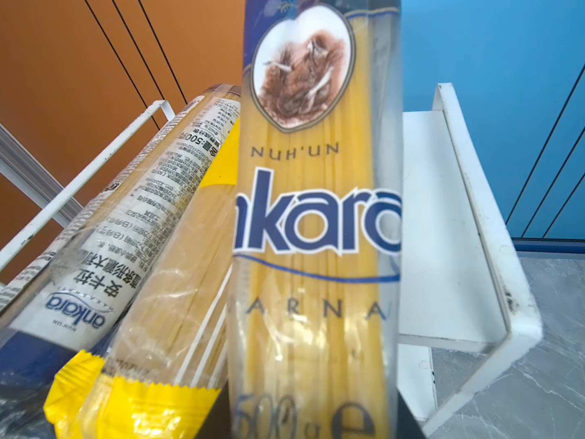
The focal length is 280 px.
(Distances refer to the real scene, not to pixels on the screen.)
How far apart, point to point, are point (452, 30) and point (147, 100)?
44.0 cm
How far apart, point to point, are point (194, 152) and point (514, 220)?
54.1 cm
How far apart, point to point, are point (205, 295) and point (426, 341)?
10.5 cm
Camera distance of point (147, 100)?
45.3 cm
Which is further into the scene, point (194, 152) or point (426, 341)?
point (194, 152)
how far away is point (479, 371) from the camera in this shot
13.4 cm
